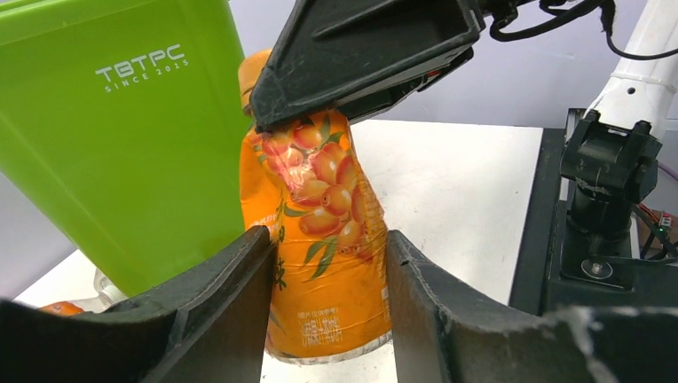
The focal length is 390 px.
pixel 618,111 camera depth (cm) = 38.6
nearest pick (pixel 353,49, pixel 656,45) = pixel 353,49
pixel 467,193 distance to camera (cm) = 58.8
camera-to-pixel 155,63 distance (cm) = 34.7
